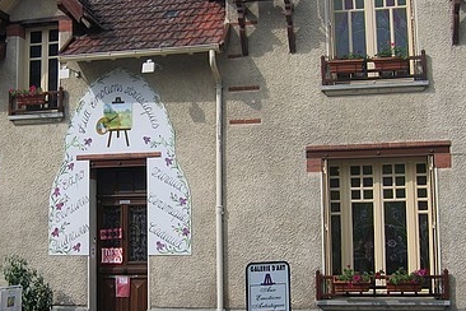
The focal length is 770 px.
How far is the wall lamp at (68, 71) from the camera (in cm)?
1227.3
